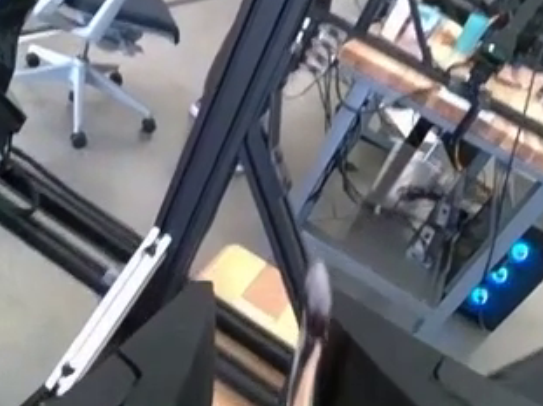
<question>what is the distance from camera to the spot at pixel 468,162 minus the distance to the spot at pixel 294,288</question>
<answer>2.18 meters</answer>
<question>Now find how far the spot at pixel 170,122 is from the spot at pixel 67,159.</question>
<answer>0.63 meters</answer>
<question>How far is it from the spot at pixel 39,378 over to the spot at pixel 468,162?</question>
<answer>2.02 meters</answer>
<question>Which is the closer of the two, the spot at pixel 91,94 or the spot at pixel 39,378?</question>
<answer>The spot at pixel 39,378</answer>
